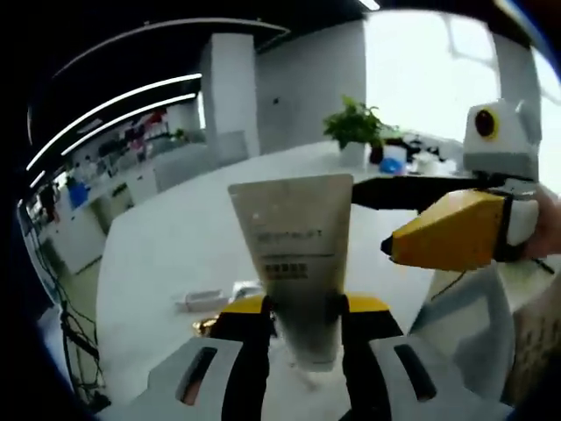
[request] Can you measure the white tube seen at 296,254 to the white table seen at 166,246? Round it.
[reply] 56 cm
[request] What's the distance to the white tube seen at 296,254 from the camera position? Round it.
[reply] 9 cm
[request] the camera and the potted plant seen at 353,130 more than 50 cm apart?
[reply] Yep
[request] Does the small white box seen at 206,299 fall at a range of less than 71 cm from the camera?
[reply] Yep
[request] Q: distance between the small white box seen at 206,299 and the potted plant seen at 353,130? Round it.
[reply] 94 cm
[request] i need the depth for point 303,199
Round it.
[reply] 8 cm
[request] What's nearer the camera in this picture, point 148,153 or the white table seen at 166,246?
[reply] The white table seen at 166,246
